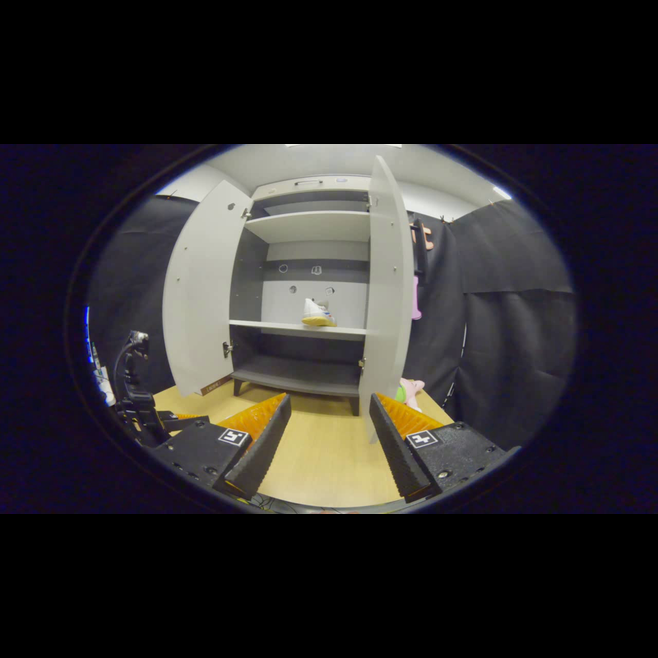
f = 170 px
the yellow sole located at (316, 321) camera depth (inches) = 16.9
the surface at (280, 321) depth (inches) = 29.5
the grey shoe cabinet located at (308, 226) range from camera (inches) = 20.2
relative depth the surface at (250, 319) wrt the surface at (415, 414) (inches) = 21.7
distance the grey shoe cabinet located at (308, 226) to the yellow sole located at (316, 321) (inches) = 17.7
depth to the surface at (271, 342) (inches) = 29.7
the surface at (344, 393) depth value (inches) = 17.7
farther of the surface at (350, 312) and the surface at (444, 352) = surface at (444, 352)
